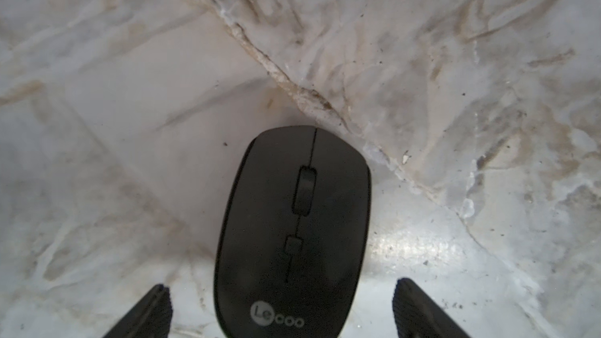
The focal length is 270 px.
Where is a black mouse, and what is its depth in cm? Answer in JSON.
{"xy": [293, 232], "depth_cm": 10.1}
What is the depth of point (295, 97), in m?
0.118
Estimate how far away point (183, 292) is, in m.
0.131
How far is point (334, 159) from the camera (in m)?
0.106
